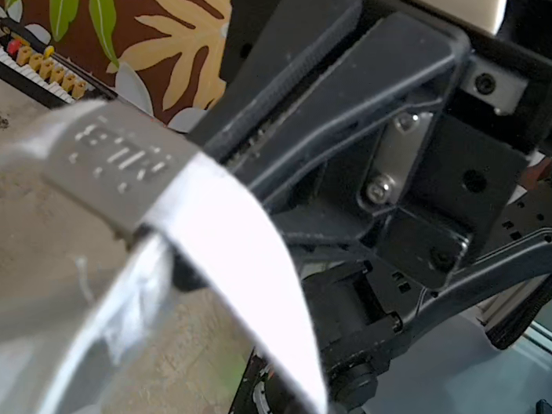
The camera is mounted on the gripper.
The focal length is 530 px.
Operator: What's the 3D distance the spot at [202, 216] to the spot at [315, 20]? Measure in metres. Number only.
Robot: 0.064
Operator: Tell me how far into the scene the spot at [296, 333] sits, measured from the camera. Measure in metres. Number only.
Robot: 0.093
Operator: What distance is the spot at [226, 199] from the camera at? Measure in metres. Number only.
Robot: 0.091
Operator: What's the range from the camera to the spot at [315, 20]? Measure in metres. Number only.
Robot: 0.127
